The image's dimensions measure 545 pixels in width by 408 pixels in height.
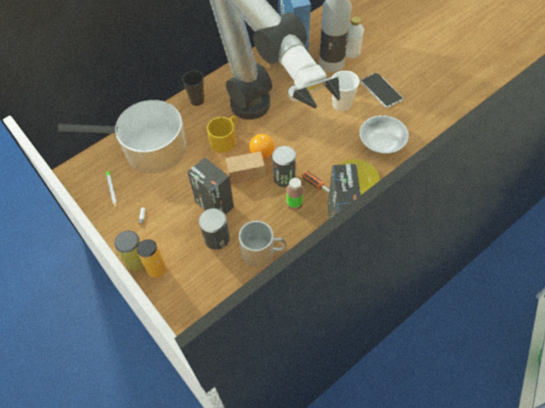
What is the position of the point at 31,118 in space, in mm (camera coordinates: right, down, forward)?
(-850, -304, 1850)

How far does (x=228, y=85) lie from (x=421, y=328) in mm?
1318

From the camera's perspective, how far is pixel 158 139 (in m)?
1.703

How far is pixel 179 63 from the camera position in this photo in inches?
85.41

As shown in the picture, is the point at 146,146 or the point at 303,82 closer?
the point at 303,82

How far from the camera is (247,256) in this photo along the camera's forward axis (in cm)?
142.6

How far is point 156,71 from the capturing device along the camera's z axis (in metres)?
2.109

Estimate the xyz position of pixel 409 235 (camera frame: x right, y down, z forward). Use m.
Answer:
(0.320, 0.074, 1.280)

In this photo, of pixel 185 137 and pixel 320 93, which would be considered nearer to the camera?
pixel 185 137

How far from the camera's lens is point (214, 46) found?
2241 mm

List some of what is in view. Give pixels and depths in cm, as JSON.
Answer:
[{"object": "can", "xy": [151, 258], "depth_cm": 135.3}, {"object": "mug", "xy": [221, 130], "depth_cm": 170.3}, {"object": "bowl", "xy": [383, 134], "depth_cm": 169.3}]

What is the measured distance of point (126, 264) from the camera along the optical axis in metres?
1.436

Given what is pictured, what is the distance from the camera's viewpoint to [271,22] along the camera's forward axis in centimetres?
144.7

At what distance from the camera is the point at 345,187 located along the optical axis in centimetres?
136.9

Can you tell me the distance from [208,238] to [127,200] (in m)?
0.322

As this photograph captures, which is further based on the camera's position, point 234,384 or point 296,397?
point 296,397

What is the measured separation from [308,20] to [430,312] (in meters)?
1.346

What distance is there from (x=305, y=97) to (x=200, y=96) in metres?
0.490
